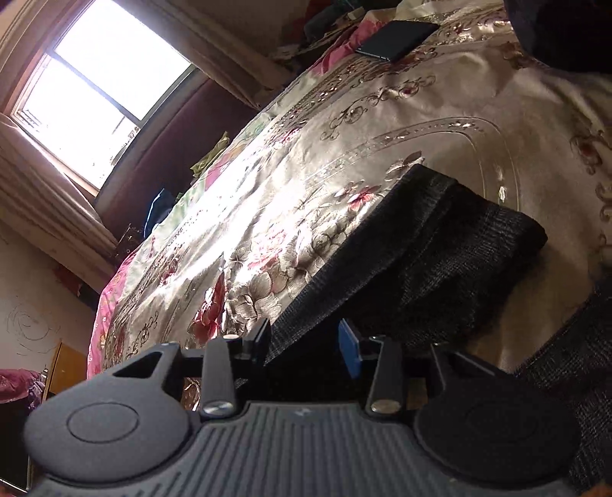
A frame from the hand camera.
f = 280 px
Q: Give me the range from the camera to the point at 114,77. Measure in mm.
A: 1528 mm
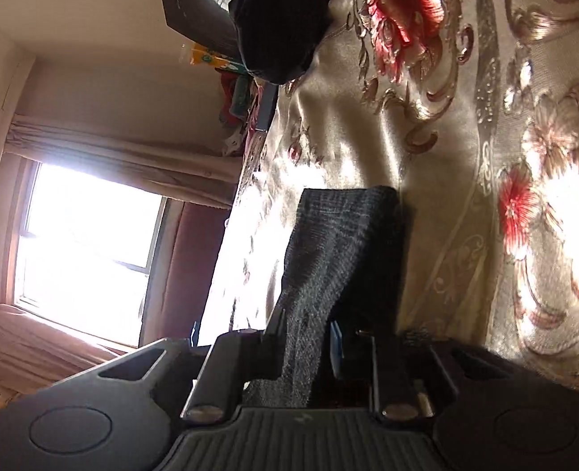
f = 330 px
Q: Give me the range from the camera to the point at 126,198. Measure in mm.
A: 2363 mm
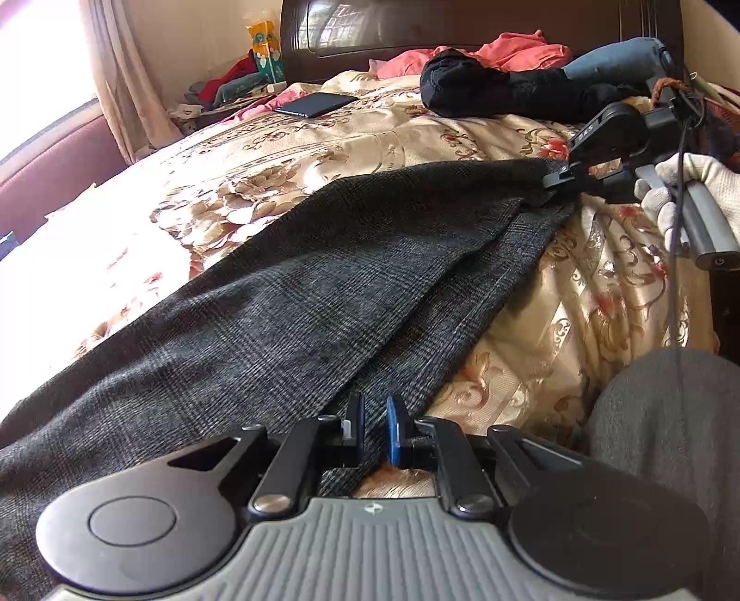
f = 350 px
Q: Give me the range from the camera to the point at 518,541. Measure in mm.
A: 47 mm
